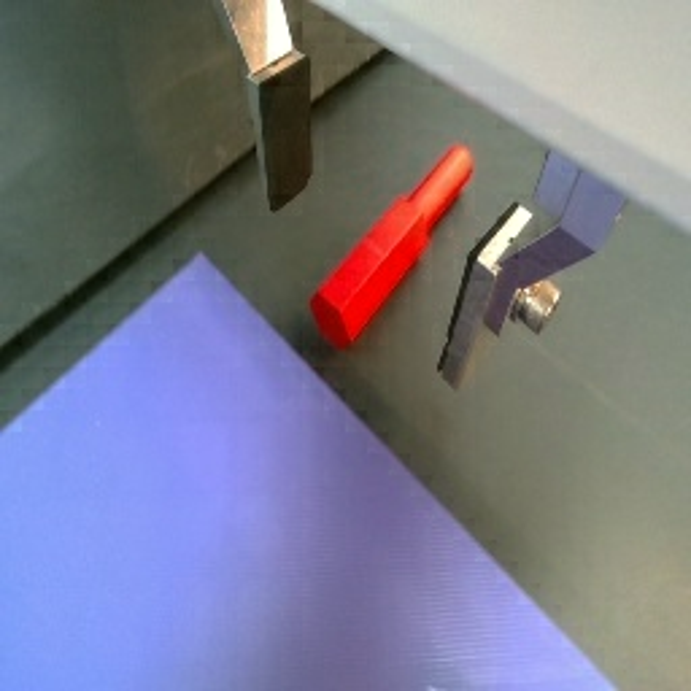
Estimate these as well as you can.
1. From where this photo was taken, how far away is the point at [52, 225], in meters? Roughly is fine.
Around 0.17 meters
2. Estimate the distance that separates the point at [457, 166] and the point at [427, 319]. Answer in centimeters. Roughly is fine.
Around 6 centimeters
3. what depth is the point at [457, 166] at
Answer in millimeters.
Around 201 millimeters
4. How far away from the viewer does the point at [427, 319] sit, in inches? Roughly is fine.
Around 7 inches
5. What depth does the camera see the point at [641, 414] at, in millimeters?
Around 161 millimeters
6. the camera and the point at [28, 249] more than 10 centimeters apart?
Yes
